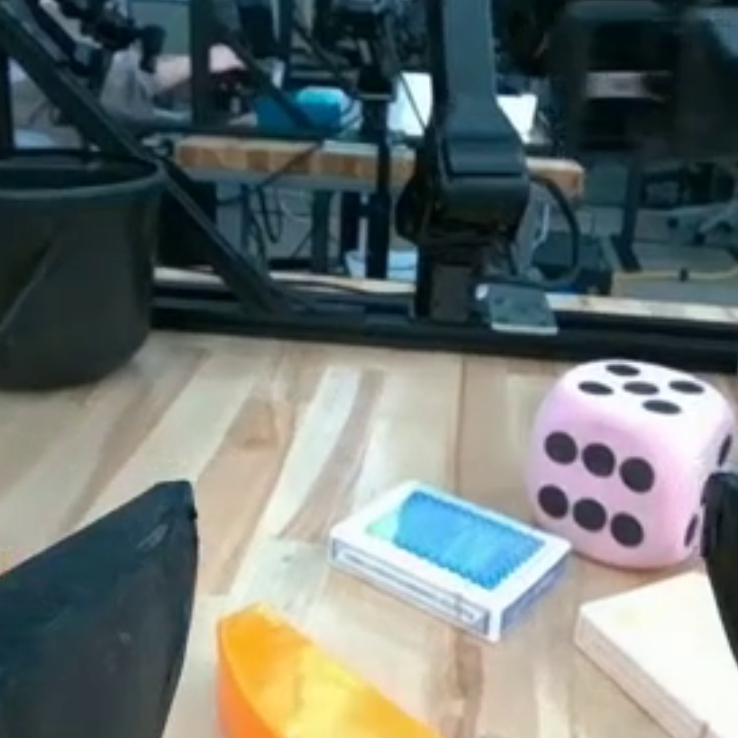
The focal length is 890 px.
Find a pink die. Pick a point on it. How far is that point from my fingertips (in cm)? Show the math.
Where the fingertips would meet: at (471, 529), depth ≈ 10.9 cm
Pink die: at (636, 423), depth ≈ 39.4 cm
Ahead = object depth − fingertip depth = 39.4 − 10.9 = 28.5 cm
Right of the fingertips ≈ 10.1 cm
Down from the fingertips ≈ 0.1 cm
Total distance = √(ahead² + right² + down²) = √(28.5² + 10.1² + 0.1²) = 30.2 cm
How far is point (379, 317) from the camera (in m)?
0.70
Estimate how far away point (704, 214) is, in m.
4.26
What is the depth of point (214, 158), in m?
1.73
